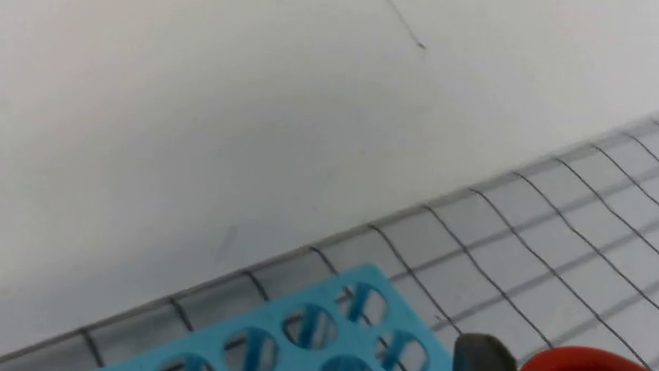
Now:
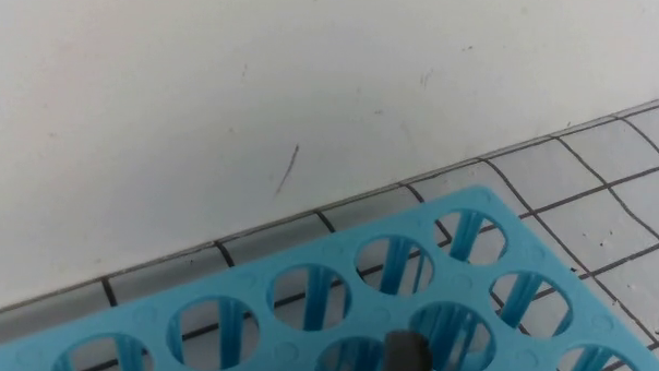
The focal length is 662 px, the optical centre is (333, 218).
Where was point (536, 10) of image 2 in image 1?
[411, 131]
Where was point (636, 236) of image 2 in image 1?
[484, 289]
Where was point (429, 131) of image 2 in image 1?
[334, 212]
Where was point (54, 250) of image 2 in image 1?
[48, 312]
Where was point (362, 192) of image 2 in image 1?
[283, 256]
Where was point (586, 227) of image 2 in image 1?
[448, 282]
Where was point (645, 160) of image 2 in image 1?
[494, 228]
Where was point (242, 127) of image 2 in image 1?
[197, 219]
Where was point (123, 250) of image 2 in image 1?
[99, 309]
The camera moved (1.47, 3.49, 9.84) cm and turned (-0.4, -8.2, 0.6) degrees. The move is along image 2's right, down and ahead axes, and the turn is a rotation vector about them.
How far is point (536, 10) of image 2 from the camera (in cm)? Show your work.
Match in image 1: (411, 131)
Lens distortion: small
With the camera's turn undone = (411, 131) rotated by (0.4, 8.2, -0.6) degrees = (509, 122)
Parallax in y = 122 - 10 = 112 px
Pixels from centre = 122 - 218 = -96 px
Depth = (focal length * move down - pixels from centre * move ahead) / parallax = (662 * 3.49 - (-96) * 9.84) / 112 = (2310.38 - (-944.64)) / 112 = 3255.02 / 112 = 29.1 cm
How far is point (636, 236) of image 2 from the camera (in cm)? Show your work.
Match in image 1: (484, 289)
Lens distortion: small
With the camera's turn undone = (484, 289) rotated by (0.4, 8.2, -0.6) degrees = (588, 285)
Parallax in y = 285 - 236 = 49 px
Pixels from centre = 285 - 218 = 67 px
Depth = (focal length * move down - pixels from centre * move ahead) / parallax = (662 * 3.49 - 67 * 9.84) / 49 = (2310.38 - 659.28) / 49 = 1651.1 / 49 = 33.7 cm
